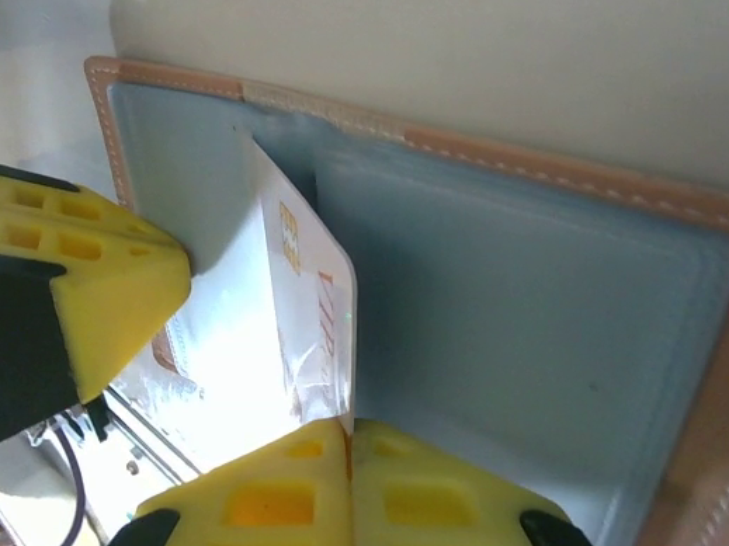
Compare the depth of the point at (145, 51) and the point at (516, 129). Which is farther?
=> The point at (145, 51)
How far away does the point at (323, 10) sit from the point where this was shot (centimeters)?
=> Approx. 8.8 cm
How far is it from the point at (519, 315) over to the point at (698, 513) (centimeters)?
=> Approx. 3.7 cm
Please identify which of the point at (117, 414) and the point at (371, 27) is nearest the camera.
=> The point at (371, 27)
Please compute the straight-line distance between the point at (323, 10) and the point at (371, 27). Use centimeters.
=> Approx. 1.0 cm
The point at (145, 51) to the point at (117, 414), how far (centimeters)?
=> Approx. 25.7 cm
Tell me the distance from the camera to the point at (519, 315). Use centimeters.
=> Approx. 8.7 cm
For this image, determine the depth of the point at (698, 513). Use centimeters.
=> Approx. 8.2 cm
